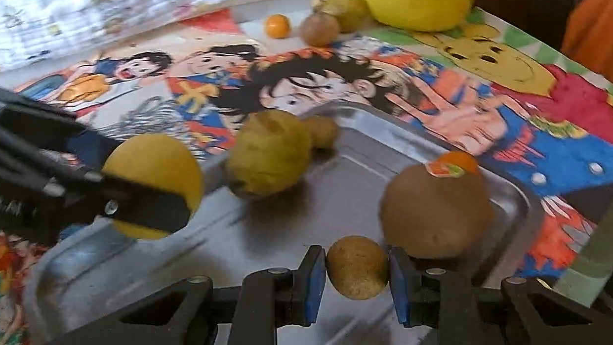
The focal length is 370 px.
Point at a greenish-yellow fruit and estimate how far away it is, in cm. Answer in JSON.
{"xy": [268, 158], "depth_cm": 20.9}
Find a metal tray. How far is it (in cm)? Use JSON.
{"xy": [96, 272], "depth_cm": 17.7}
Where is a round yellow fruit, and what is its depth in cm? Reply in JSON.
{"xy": [161, 162], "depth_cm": 15.5}
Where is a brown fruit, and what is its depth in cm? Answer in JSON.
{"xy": [433, 216], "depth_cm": 18.0}
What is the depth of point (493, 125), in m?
0.300
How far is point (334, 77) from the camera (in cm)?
37.3
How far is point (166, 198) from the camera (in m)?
0.147
